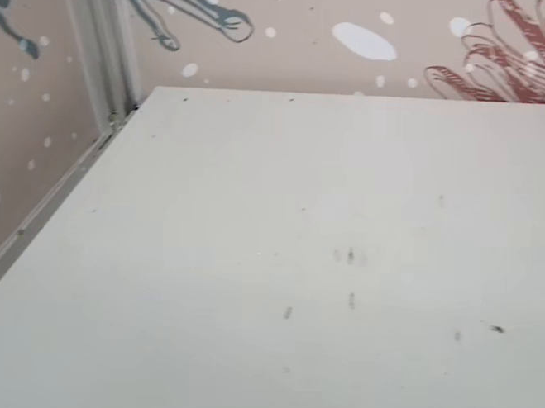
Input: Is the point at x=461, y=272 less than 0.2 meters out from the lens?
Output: no
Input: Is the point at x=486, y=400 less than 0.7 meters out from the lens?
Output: yes
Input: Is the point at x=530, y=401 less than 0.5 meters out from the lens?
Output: yes
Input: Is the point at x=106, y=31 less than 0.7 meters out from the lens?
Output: yes
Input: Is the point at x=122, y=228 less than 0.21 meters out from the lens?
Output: no
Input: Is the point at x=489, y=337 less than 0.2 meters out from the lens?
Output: no
